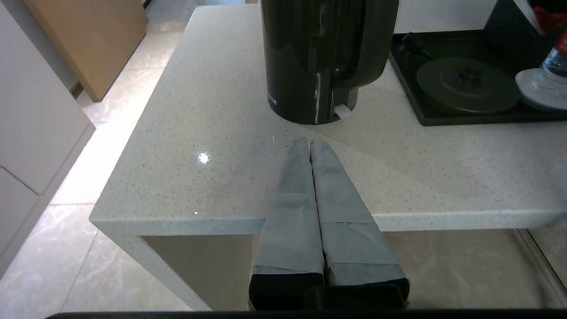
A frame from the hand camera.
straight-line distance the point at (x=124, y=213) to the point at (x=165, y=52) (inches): 105.8
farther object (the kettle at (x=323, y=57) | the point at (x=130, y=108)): point at (x=130, y=108)
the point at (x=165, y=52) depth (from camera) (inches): 103.6
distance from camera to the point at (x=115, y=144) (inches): 72.1
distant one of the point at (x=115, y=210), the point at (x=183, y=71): point at (x=183, y=71)
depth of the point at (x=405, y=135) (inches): 15.3
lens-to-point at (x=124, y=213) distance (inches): 13.3
